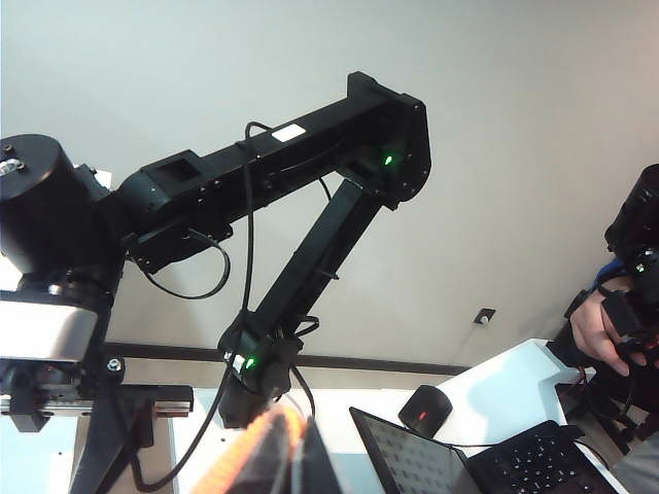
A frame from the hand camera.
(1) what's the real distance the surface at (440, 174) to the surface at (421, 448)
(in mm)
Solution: Close to 1155 millimetres.
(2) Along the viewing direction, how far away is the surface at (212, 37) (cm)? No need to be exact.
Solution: Approximately 109 centimetres.
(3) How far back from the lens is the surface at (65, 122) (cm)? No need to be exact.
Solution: Maybe 109 centimetres.
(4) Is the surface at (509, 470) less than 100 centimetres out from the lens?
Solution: yep
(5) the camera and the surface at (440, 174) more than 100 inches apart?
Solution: nope
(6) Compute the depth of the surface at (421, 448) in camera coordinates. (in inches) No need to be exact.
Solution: Maybe 22 inches.
